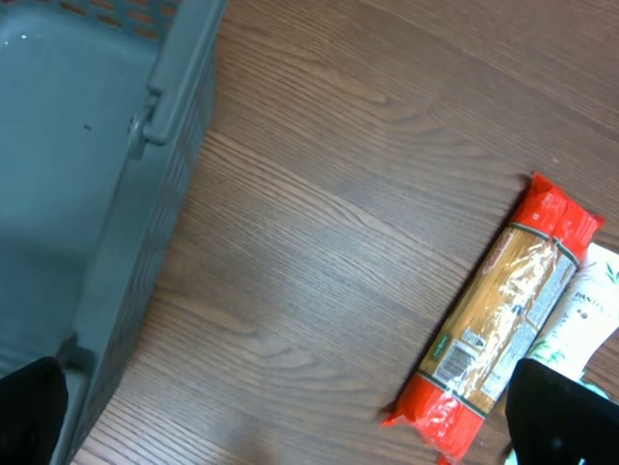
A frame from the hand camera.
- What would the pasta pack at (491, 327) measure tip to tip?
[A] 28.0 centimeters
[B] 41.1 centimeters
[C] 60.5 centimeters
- A
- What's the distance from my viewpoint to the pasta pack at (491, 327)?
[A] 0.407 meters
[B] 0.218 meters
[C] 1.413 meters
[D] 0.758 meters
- A
